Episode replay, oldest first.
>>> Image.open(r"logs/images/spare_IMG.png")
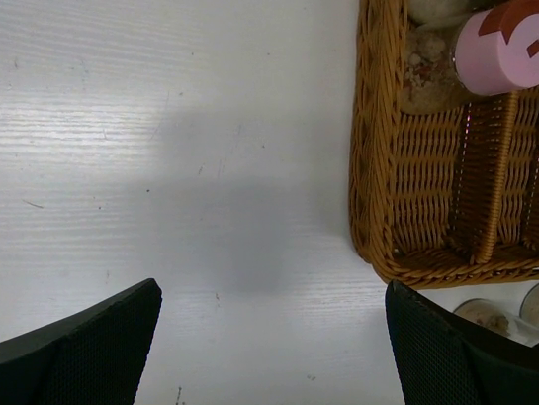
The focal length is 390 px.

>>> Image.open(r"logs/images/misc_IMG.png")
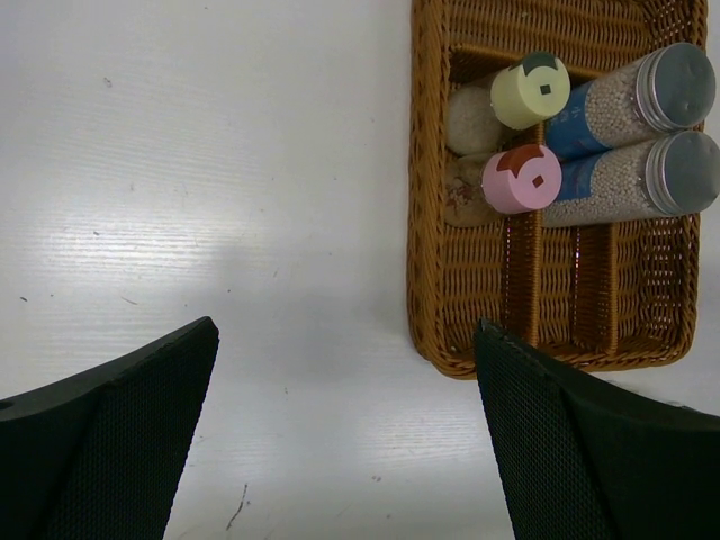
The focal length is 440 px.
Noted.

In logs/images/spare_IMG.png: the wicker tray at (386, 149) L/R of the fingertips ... right
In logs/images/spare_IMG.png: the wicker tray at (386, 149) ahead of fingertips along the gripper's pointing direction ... 129 mm
